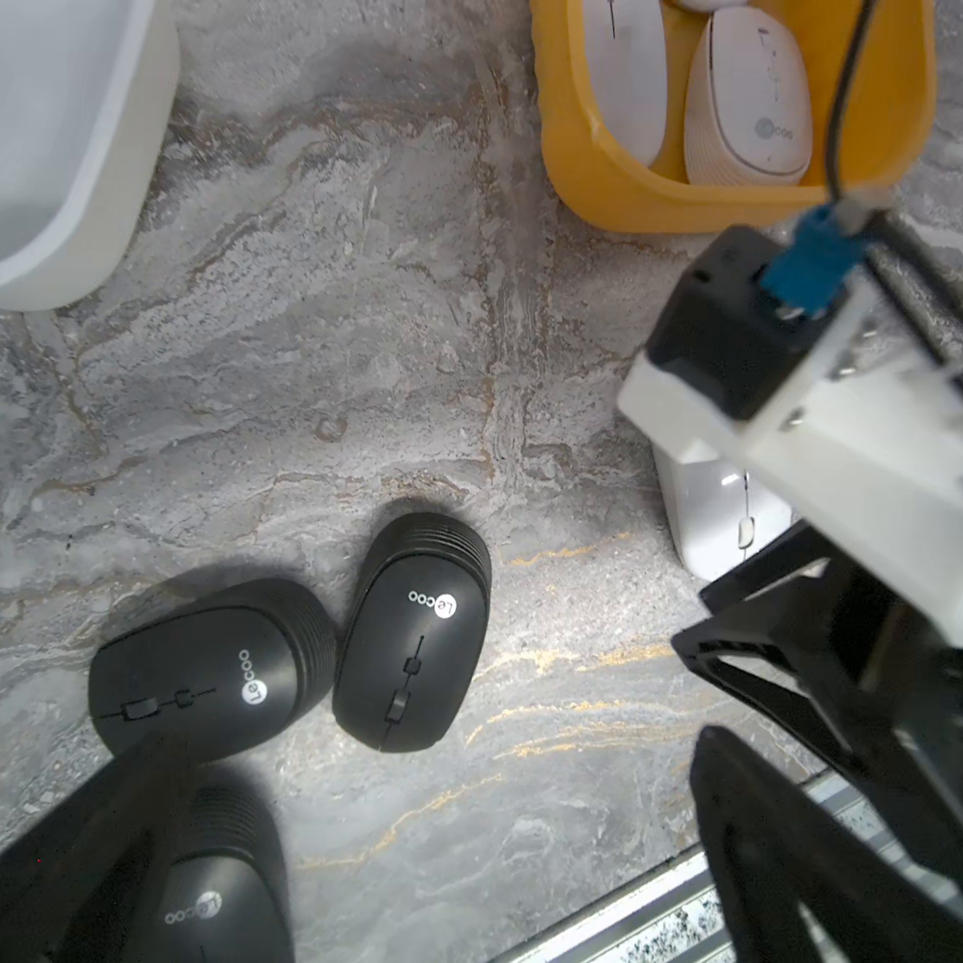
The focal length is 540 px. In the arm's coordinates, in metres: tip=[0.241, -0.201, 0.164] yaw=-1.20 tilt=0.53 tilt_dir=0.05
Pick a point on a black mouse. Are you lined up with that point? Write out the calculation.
Black mouse: at (422, 593)
Spot straight below the gripper: (386, 606)
Gap right in the picture: about 0.014 m
Gap up in the picture: about 0.004 m
Picture right, in the arm's axes = (cos(yaw), sin(yaw)) = (cos(-1.20), sin(-1.20)) = (0.362, -0.932)
Picture up, in the arm's axes = (-sin(yaw), cos(yaw)) = (0.932, 0.362)
Move = gap right * picture right + gap up * picture up = 0.014 * (0.362, -0.932) + 0.004 * (0.932, 0.362) = (0.009, -0.012) m
Goal = tip + move = (0.241, -0.201) + (0.009, -0.012) = (0.250, -0.213) m
Distance to move = sqrt(0.009^2 + (-0.012)^2) = 0.015 m
Lined up (within 0.02 m)? 0.015 < 0.02, so yes
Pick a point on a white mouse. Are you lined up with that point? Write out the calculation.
White mouse: at (620, 95)
Spot straight below the gripper: (386, 606)
Gap right in the picture: about 0.107 m
Gap up in the picture: about 0.213 m
Picture right, in the arm's axes = (cos(yaw), sin(yaw)) = (cos(-1.20), sin(-1.20)) = (0.362, -0.932)
Picture up, in the arm's axes = (-sin(yaw), cos(yaw)) = (0.932, 0.362)
Move = gap right * picture right + gap up * picture up = 0.107 * (0.362, -0.932) + 0.213 * (0.932, 0.362) = (0.237, -0.023) m
Goal = tip + move = (0.241, -0.201) + (0.237, -0.023) = (0.478, -0.224) m
Distance to move = sqrt(0.237^2 + (-0.023)^2) = 0.238 m
Lined up (within 0.02 m)? 0.238 >= 0.02, so no
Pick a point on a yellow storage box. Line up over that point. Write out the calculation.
Yellow storage box: at (625, 195)
Spot straight below the gripper: (386, 606)
Gap right in the picture: about 0.096 m
Gap up in the picture: about 0.156 m
Picture right, in the arm's axes = (cos(yaw), sin(yaw)) = (cos(-1.20), sin(-1.20)) = (0.362, -0.932)
Picture up, in the arm's axes = (-sin(yaw), cos(yaw)) = (0.932, 0.362)
Move = gap right * picture right + gap up * picture up = 0.096 * (0.362, -0.932) + 0.156 * (0.932, 0.362) = (0.180, -0.033) m
Goal = tip + move = (0.241, -0.201) + (0.180, -0.033) = (0.421, -0.234) m
Distance to move = sqrt(0.180^2 + (-0.033)^2) = 0.183 m
Already lined up (within 0.02 m)? 0.183 >= 0.02, so no
